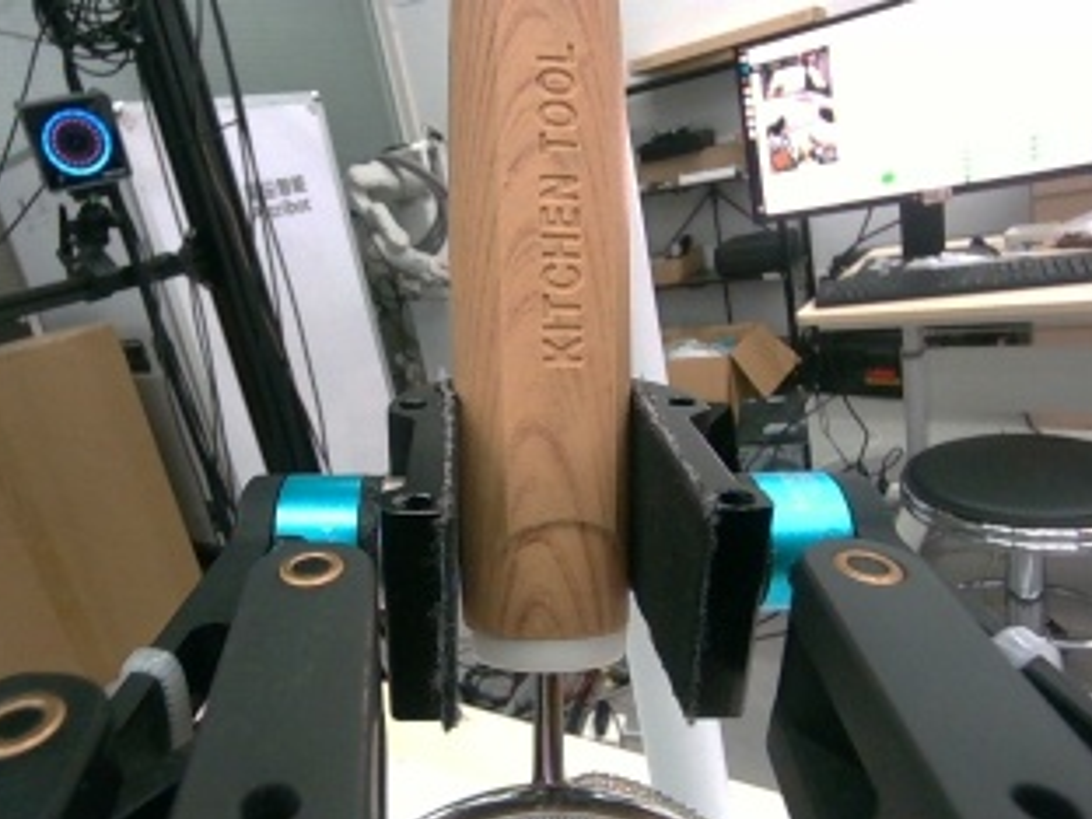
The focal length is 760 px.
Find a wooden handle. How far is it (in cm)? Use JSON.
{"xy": [537, 47], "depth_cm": 9.9}
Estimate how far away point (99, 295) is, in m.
1.268
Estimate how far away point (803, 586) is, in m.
0.071
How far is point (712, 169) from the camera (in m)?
2.854
